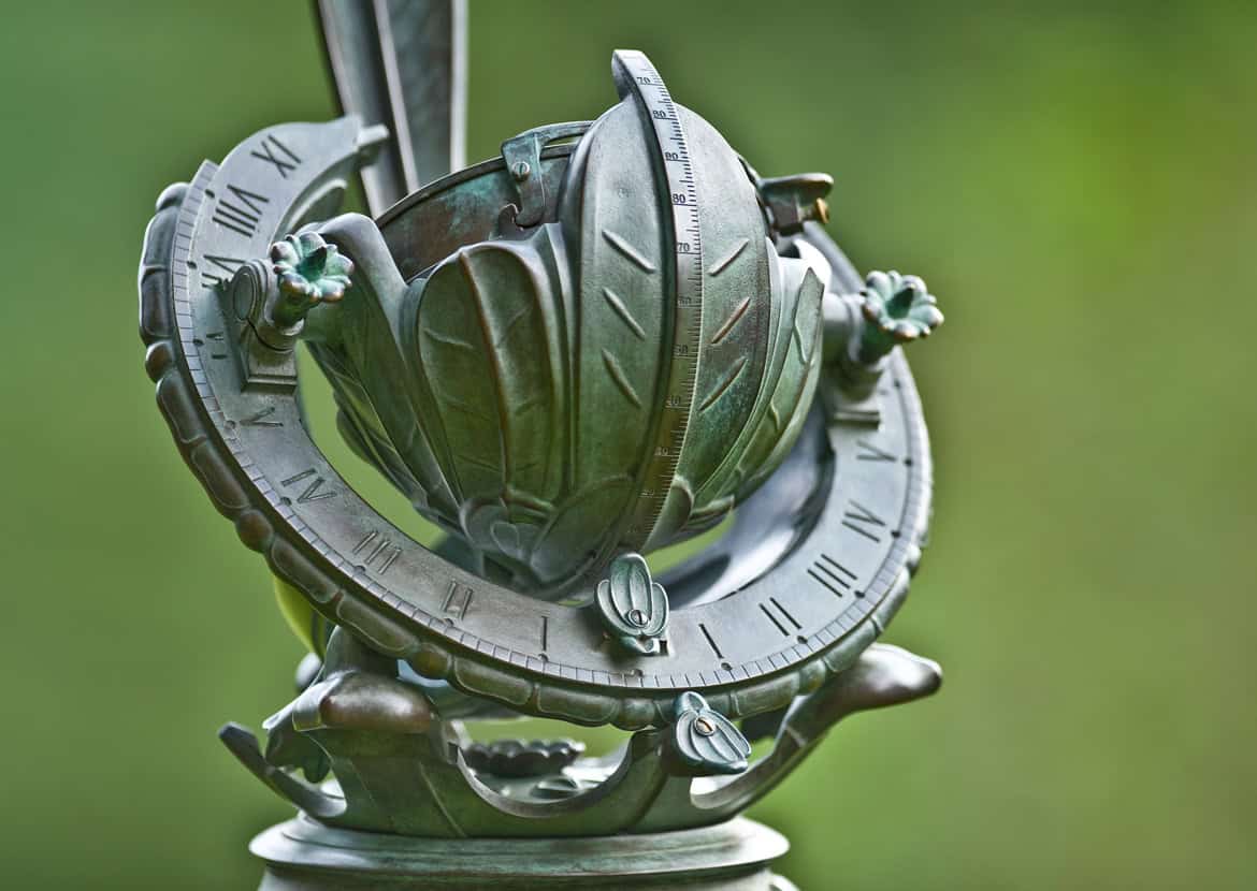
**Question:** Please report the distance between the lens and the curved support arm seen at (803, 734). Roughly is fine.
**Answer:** The depth is 38 inches.

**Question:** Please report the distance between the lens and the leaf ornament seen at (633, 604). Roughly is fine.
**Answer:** The depth is 35 inches.

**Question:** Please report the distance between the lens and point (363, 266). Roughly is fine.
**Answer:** The depth is 35 inches.

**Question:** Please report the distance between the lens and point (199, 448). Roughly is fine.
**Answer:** The depth is 35 inches.

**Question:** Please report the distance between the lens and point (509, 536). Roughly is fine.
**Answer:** The depth is 36 inches.

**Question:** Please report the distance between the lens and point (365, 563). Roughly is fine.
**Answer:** The depth is 35 inches.

